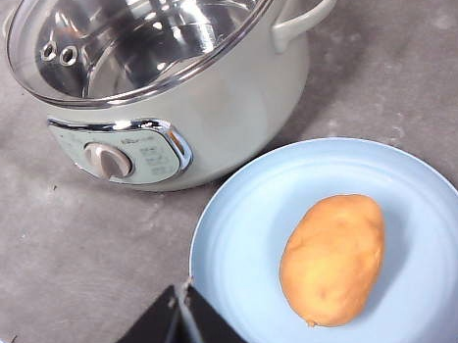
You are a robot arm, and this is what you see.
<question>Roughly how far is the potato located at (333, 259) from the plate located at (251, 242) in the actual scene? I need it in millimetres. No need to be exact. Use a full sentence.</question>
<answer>Taking depth into account, the potato and the plate are 94 mm apart.</answer>
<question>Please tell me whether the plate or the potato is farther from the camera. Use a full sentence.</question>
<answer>Of the plate and the potato, the one with the larger depth is the plate.</answer>
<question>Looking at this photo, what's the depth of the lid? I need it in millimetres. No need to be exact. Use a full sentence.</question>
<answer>In this image, the depth of the lid is roughly 467 mm.</answer>
